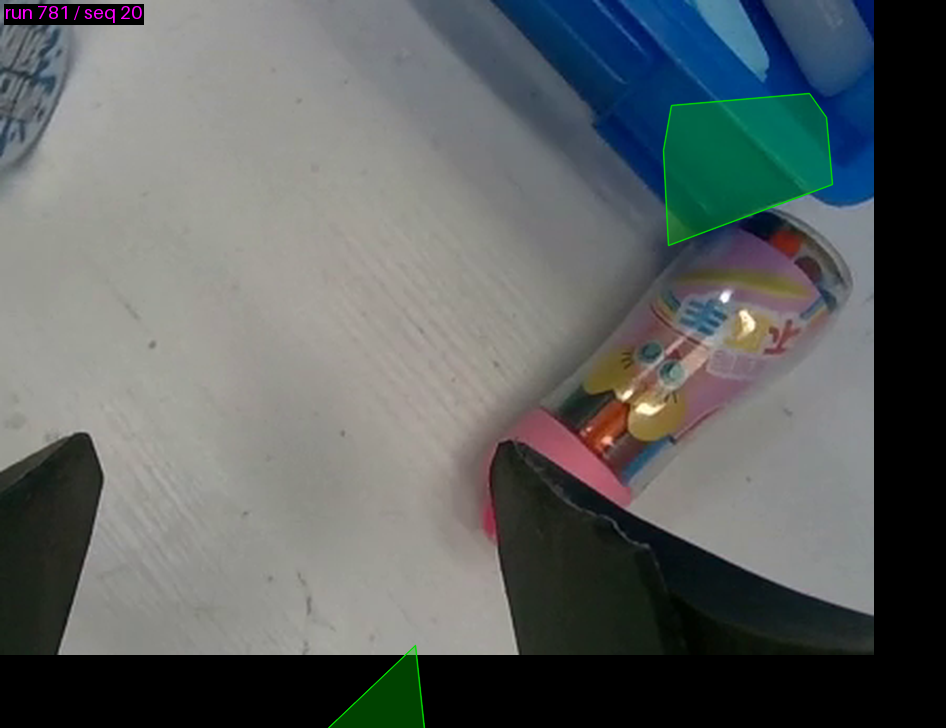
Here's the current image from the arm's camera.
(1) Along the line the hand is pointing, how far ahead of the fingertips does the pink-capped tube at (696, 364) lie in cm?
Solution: 7.4
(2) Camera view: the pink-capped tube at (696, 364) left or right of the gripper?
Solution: right
